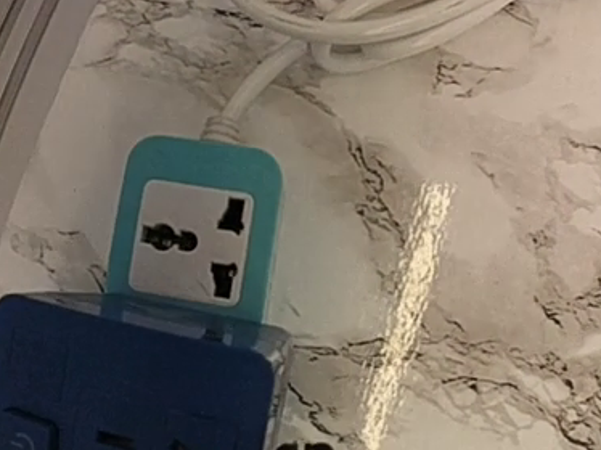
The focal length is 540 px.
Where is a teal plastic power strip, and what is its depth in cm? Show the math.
Position in the image: (198, 220)
Edge pixels: (116, 214), (276, 237)
Span in the image = √((276 - 116)² + (237 - 214)²) = 162 px
Physical span ≈ 5.0 cm
Distance = focal length × physical span / span in the image = 540 × 5.0 / 162 = 16.7 cm
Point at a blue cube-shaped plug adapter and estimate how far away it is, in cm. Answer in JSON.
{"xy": [122, 445], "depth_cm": 9.1}
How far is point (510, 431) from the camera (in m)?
0.179
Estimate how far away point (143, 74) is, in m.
0.199
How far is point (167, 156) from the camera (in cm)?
16.3
